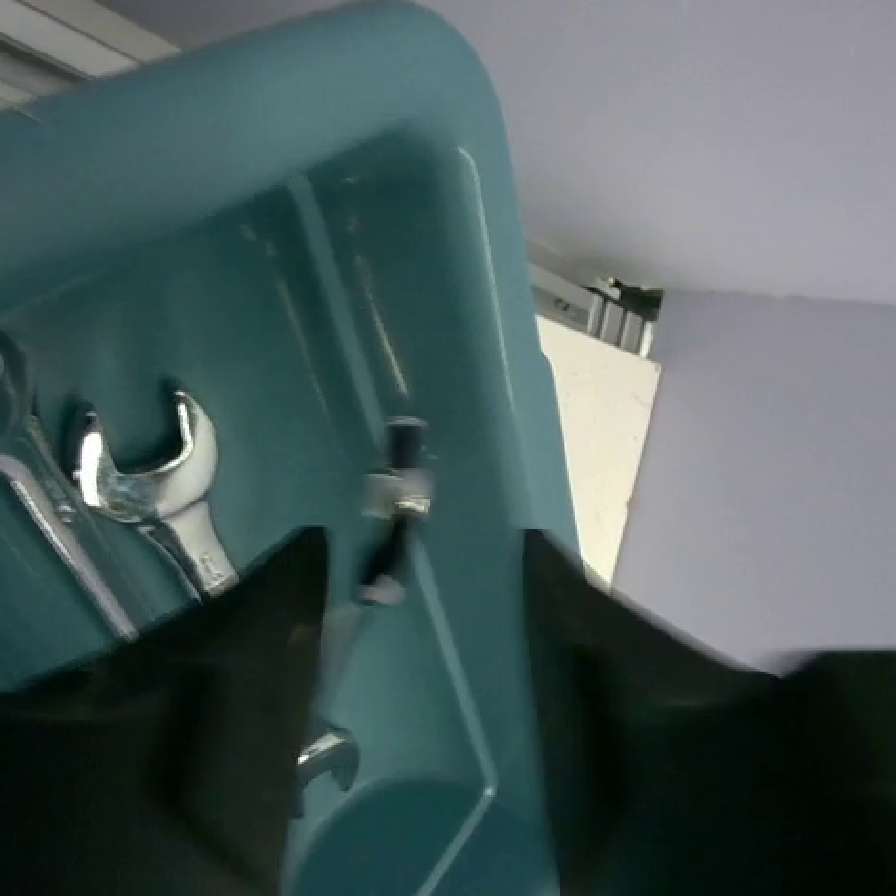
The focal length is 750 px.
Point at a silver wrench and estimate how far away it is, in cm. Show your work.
Pixel: (163, 499)
Edge pixels: (91, 509), (208, 490)
Span in pixels = sqrt((208 - 91)^2 + (509 - 490)^2) = 119 px
Real span: about 3.1 cm
Depth = focal length * real span / span in pixels = 750 * 3.1 / 119 = 19.5 cm
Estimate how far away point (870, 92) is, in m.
0.21
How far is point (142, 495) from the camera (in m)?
0.19
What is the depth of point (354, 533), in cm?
22.6
